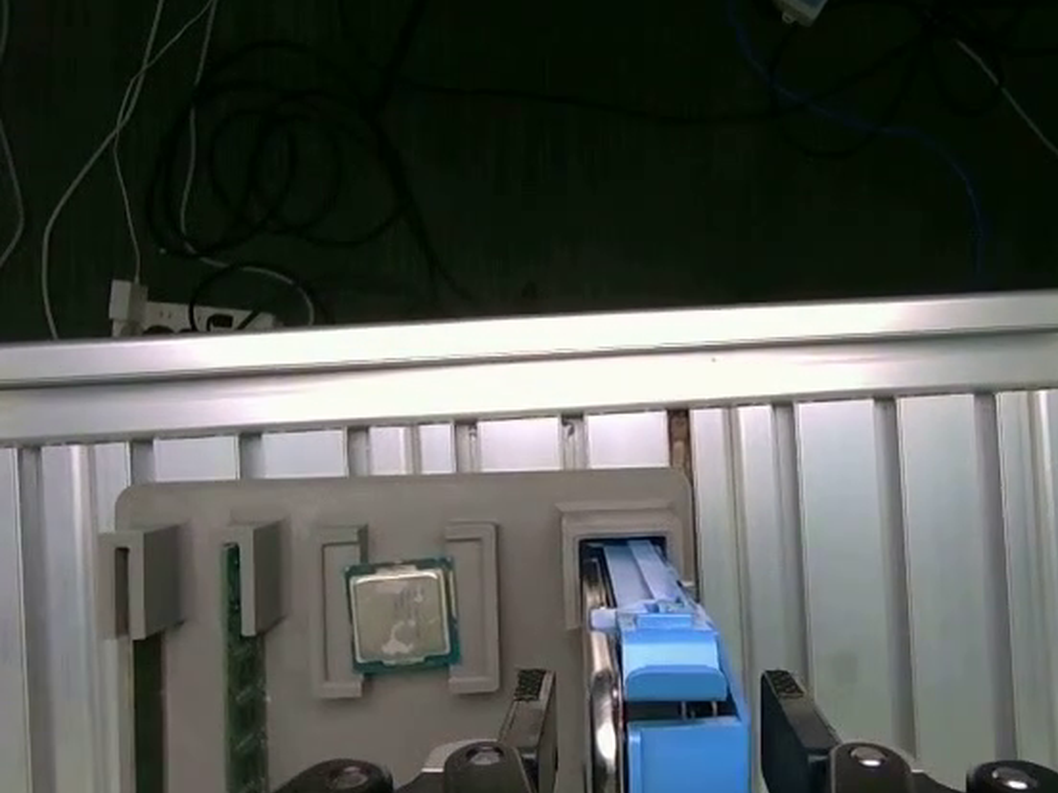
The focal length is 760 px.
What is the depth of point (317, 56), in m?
1.106
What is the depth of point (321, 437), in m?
0.280
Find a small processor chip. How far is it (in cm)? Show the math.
Location: (403, 615)
Endpoints: (397, 561), (405, 668)
Apparent size = √((405 − 397)² + (668 − 561)²) = 107 px
Actual size ≈ 3.7 cm
Distance from the camera = focal length × actual size / apparent size = 760 × 3.7 / 107 = 26.3 cm
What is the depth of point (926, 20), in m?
1.139
